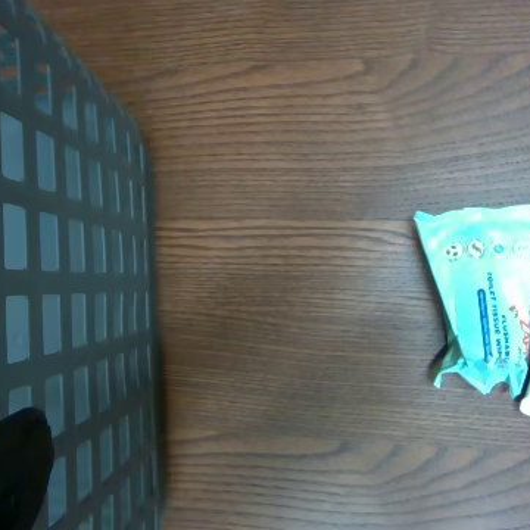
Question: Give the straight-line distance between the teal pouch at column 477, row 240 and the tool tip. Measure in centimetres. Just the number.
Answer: 25.7

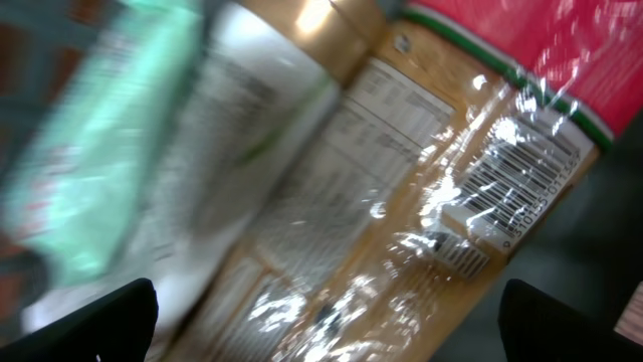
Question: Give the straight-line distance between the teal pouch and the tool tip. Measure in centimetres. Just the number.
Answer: 9.2

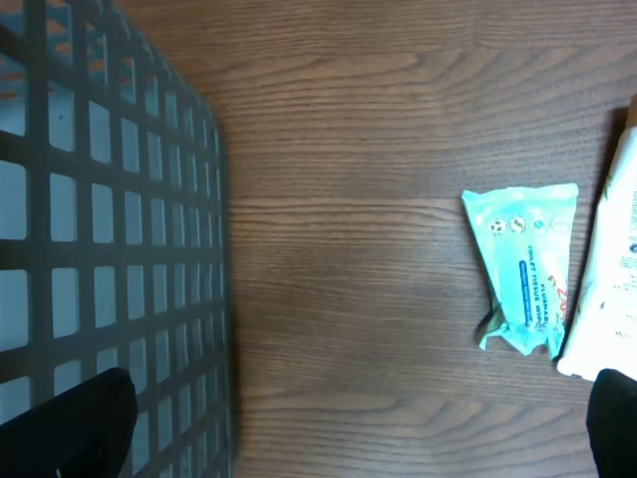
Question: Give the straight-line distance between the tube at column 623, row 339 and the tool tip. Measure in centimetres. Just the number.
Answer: 28.8

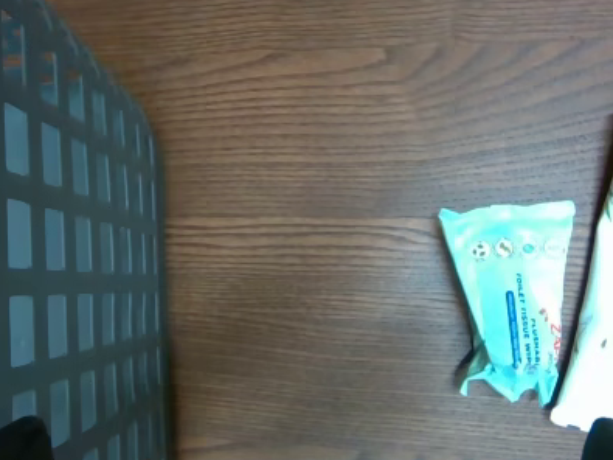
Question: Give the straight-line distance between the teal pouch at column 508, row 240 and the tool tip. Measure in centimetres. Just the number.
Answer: 26.2

